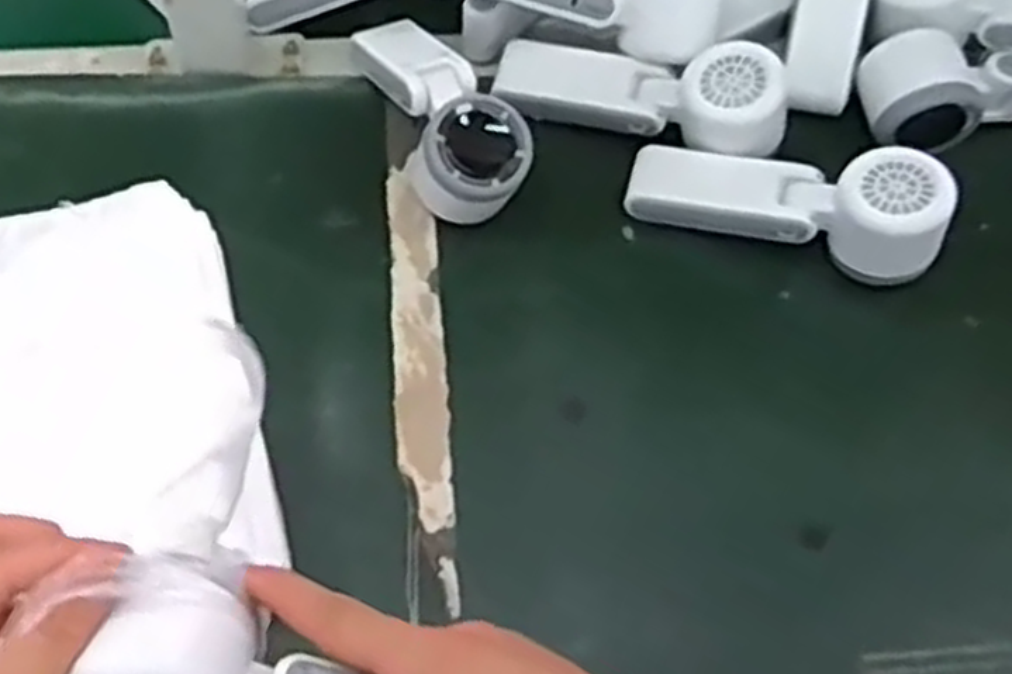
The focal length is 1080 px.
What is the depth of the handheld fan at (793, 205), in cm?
60.2
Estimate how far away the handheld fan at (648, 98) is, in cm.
61.6
